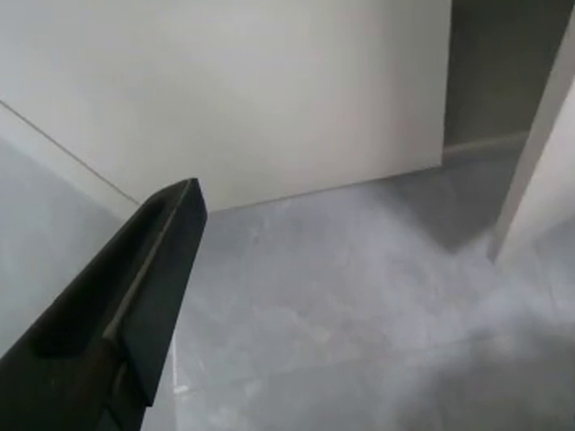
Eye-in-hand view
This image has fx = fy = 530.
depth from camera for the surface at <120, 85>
approximately 464 mm

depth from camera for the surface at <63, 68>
approximately 435 mm

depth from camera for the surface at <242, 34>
approximately 417 mm

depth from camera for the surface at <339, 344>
approximately 742 mm

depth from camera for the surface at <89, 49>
approximately 415 mm

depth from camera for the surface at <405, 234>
approximately 735 mm

